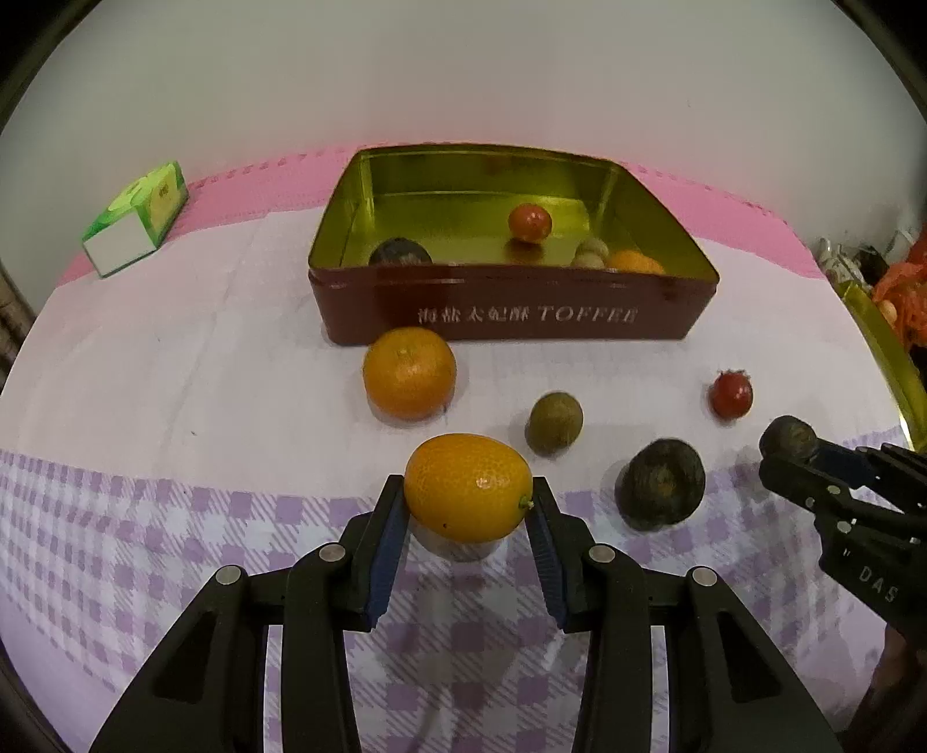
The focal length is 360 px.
I'm wondering whether the orange at (468, 485) is less wide than 20 mm. (Y/N)
N
I'm trying to tell which is farther from the camera, the dark round fruit at (661, 487) or the orange at (468, 485).
the dark round fruit
